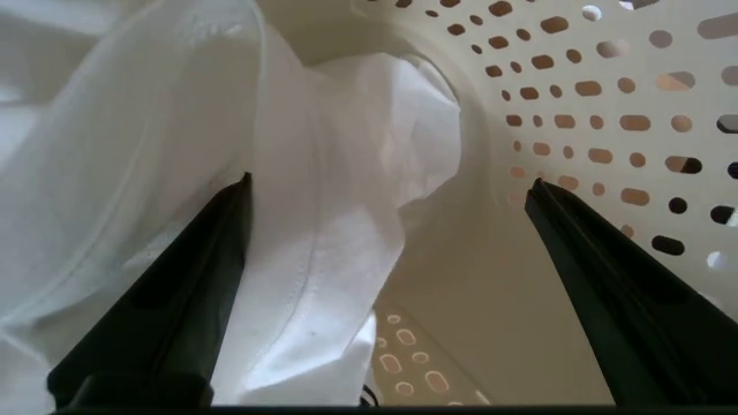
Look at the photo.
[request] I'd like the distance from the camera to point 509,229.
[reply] 43.9 centimeters
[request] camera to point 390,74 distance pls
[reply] 40.0 centimeters
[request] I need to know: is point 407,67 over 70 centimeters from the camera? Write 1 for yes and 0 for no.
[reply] 0
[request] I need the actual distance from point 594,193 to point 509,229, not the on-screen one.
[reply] 9.8 centimeters
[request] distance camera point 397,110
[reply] 41.5 centimeters
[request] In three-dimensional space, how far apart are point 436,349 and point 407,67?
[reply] 29.4 centimeters
